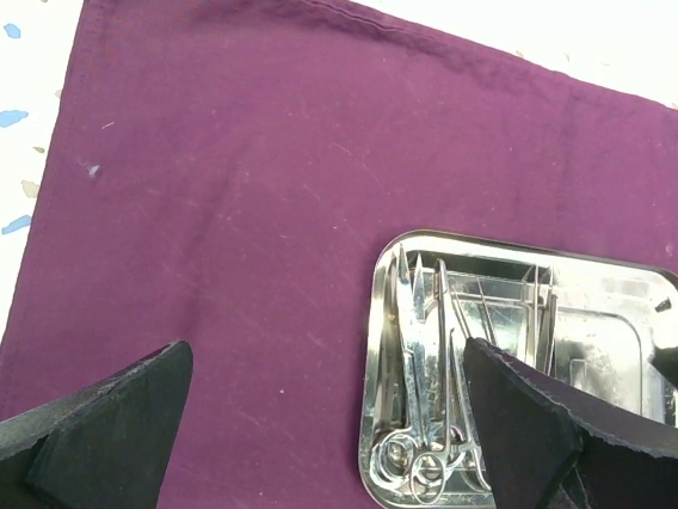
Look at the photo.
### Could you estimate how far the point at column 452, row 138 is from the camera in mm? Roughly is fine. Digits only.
310

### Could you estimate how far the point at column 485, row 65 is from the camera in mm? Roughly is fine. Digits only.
326

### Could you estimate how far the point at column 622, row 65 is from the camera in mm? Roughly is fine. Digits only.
359

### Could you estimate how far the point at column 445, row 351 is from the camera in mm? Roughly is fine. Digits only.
284

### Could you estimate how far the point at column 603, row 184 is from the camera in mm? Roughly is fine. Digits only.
334

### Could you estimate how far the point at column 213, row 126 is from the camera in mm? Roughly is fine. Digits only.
273

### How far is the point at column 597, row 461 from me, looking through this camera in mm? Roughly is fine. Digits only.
69

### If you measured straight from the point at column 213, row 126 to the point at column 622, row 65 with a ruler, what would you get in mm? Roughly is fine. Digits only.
317

